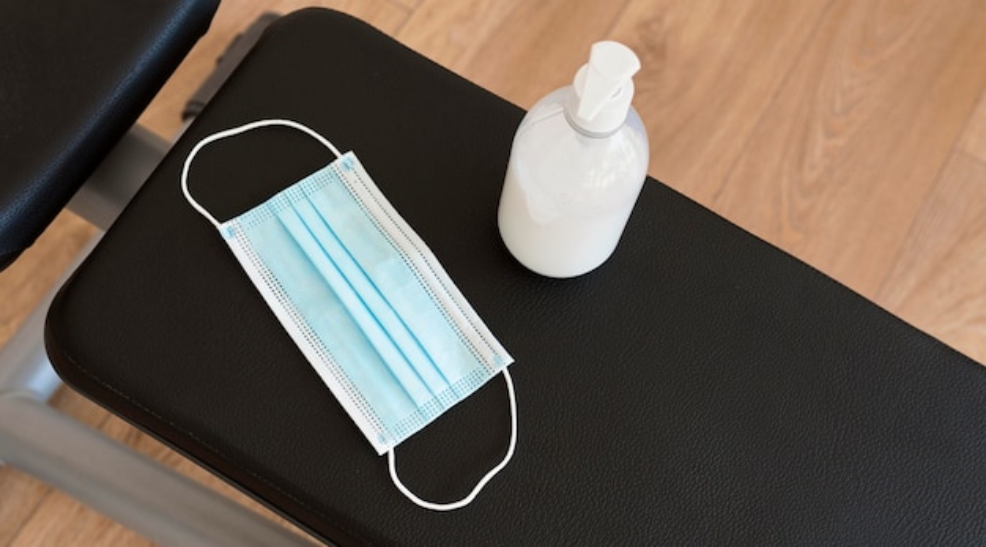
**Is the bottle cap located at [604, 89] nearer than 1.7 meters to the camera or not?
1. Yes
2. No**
1

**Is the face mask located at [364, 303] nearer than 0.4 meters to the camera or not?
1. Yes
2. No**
2

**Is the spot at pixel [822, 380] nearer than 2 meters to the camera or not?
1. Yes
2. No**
1

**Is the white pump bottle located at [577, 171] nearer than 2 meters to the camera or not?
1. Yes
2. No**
1

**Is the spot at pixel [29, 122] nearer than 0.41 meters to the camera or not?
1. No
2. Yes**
1

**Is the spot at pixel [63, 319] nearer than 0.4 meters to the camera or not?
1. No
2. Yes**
1

